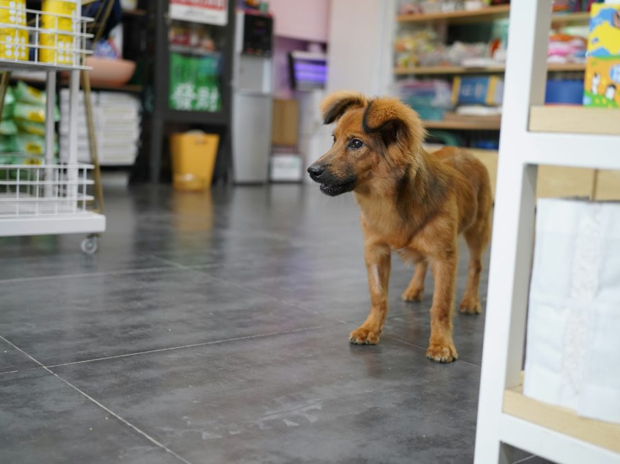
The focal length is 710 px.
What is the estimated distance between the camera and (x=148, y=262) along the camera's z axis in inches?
121

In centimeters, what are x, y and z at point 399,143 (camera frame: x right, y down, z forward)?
(24, -24, 194)

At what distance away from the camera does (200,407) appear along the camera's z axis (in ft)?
4.99

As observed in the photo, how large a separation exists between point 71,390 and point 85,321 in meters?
0.59

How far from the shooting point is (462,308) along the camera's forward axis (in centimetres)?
257

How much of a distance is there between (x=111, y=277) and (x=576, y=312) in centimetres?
213

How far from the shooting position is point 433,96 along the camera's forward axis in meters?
6.74

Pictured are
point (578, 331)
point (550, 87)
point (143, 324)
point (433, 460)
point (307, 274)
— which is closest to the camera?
point (578, 331)

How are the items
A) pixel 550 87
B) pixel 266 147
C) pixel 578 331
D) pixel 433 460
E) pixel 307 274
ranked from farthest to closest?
pixel 266 147 > pixel 550 87 > pixel 307 274 > pixel 433 460 > pixel 578 331

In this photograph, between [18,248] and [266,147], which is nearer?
[18,248]

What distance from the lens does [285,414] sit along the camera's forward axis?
1.51 meters

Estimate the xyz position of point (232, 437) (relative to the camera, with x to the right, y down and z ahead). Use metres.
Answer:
(-0.15, 0.40, 1.38)

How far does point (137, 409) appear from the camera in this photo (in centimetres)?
149

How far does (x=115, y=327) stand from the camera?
2101 millimetres

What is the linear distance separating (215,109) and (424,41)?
84.3 inches

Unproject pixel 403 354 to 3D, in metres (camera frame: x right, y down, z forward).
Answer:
(0.26, 0.35, 2.01)

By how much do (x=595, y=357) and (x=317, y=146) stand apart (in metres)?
7.11

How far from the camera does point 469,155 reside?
2488mm

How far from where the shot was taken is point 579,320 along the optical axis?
0.93 m

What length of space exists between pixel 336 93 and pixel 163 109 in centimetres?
472

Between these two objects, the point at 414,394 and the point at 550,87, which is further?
the point at 550,87

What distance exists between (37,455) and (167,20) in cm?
571

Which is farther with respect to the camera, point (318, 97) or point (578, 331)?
point (318, 97)
